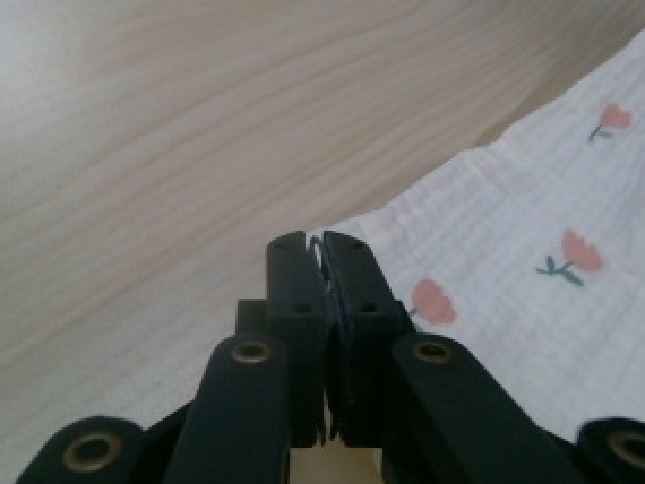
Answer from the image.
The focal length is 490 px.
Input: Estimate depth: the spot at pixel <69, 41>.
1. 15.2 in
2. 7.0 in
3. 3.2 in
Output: 2
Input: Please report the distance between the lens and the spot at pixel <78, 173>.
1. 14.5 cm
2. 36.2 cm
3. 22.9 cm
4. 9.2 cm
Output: 1
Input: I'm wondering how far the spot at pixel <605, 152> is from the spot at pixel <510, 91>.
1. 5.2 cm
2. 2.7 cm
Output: 1
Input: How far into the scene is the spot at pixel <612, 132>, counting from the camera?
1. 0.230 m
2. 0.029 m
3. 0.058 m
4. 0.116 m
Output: 1
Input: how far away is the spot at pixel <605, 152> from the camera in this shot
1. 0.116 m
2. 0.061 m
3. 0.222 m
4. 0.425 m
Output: 3
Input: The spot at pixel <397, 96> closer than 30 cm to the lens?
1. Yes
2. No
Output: 1
